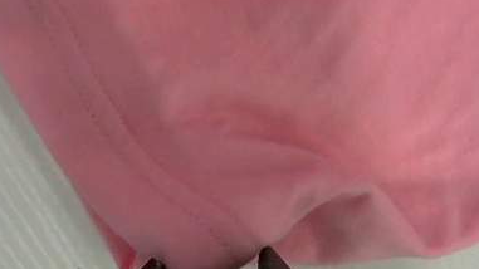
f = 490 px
Would the pink t-shirt at 331,78 be cut away before the middle if you cropped the photo bit by bit from its right side?
Answer: yes
Swinging the camera left or right would put the pink t-shirt at 331,78 closer to the centre of view. Which is it?
Answer: right
